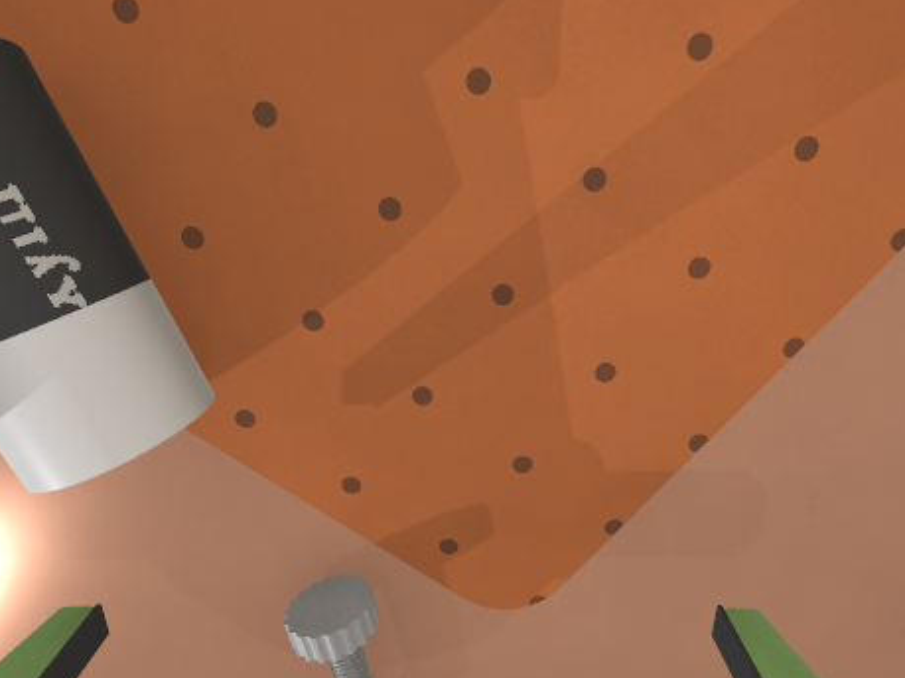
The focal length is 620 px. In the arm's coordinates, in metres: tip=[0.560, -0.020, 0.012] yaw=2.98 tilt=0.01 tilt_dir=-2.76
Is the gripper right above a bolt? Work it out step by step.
Bolt: pixel (334, 633)
Where the gripper would land: (418, 524)
Error right in the image: about -0.016 m
Error up in the image: about -0.014 m
Image right, in the arm's axes = (cos(yaw), sin(yaw)) = (cos(2.98), sin(2.98)) = (-0.987, 0.161)
Image up, in the arm's axes = (-sin(yaw), cos(yaw)) = (-0.161, -0.987)
Move = error right * image right + error up * image up = -0.016 * (-0.987, 0.161) + (-0.014) * (-0.161, -0.987) = (0.018, 0.011) m
Goal = tip + move = (0.560, -0.020) + (0.018, 0.011) = (0.578, -0.009) m
Distance to move = sqrt(0.018^2 + 0.011^2) = 0.021 m
Lined up (within 0.02 m)? 0.021 >= 0.02, so no
